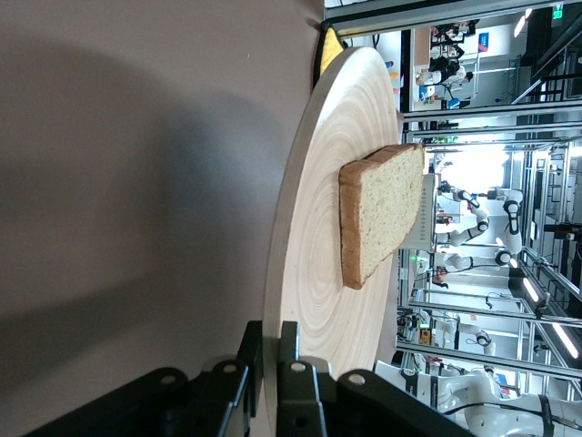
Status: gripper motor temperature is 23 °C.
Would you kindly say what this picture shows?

It shows a robot gripper near a slice of bread on a round wooden board, with a workspace full of robot arms behind it.

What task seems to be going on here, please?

Possibly picking up or placing bread.

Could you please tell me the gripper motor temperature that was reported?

The reported gripper motor temperature is 23 °C.

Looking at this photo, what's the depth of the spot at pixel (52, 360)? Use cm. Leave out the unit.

19.9

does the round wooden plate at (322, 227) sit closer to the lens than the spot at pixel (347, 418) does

Nope.

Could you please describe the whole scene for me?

The image is turned on its side and shows a slice of bread on a round wooden board, with black gripper fingers reaching in from the edge. The board rests on a plain, brownish-grey surface. In the background there is a bright workspace with metal frames, white robot arms and a few people.

